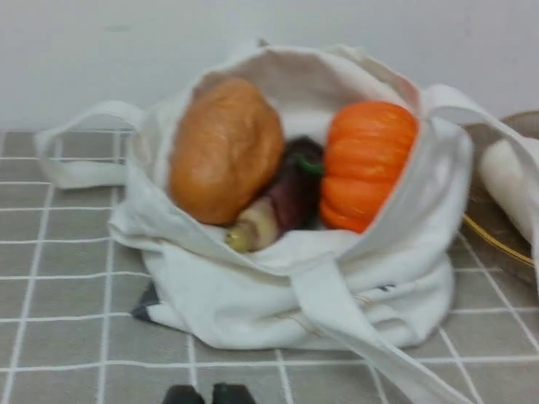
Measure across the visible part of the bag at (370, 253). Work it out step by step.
Real size ≈ 15.8 cm
Opposite edges: (329, 349), (445, 85)
Size in pixels = √((445 - 329)² + (349 - 85)²) = 288 px
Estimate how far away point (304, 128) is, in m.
0.439
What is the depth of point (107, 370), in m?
0.345
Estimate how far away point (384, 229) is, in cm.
34.3
